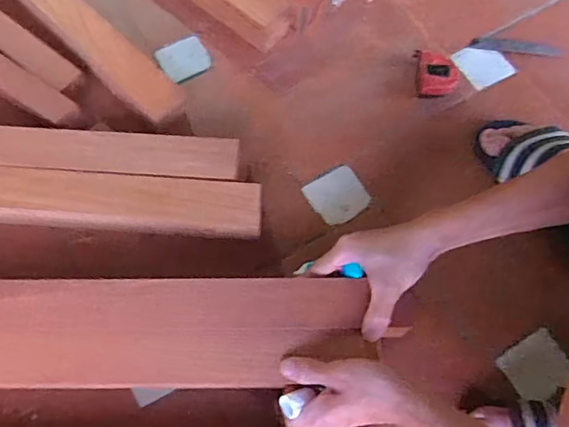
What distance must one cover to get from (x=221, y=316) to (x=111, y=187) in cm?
21.5

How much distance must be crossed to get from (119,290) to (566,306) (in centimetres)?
53.4

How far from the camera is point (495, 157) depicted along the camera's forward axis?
66.0 centimetres

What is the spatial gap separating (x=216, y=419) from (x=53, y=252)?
287 mm

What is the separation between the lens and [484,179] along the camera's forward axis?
26.15 inches

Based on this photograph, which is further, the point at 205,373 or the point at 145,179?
the point at 145,179

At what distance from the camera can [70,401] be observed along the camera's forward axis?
53.8cm

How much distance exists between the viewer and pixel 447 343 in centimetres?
60.9

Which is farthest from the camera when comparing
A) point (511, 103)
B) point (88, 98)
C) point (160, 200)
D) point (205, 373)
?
point (511, 103)

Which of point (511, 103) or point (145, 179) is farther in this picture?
point (511, 103)

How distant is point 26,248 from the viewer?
0.605 metres

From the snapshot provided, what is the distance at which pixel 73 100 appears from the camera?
2.147ft

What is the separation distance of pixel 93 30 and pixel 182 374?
1.577 feet

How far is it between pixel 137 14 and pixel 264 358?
23.02 inches

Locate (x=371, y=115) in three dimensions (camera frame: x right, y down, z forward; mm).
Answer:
(123, -139, 720)

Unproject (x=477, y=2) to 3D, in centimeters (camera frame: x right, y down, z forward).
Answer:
(30.0, -32.9, 80.5)

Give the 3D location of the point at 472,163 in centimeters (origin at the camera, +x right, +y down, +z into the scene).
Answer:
(25.1, -6.6, 68.5)

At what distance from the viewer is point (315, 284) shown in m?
0.535

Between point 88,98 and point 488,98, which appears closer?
point 88,98

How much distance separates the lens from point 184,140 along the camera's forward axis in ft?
2.031

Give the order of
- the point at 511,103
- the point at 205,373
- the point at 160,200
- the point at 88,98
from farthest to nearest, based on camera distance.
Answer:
the point at 511,103 > the point at 88,98 > the point at 160,200 > the point at 205,373

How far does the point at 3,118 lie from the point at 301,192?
0.434 meters

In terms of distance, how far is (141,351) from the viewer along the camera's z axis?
507 millimetres
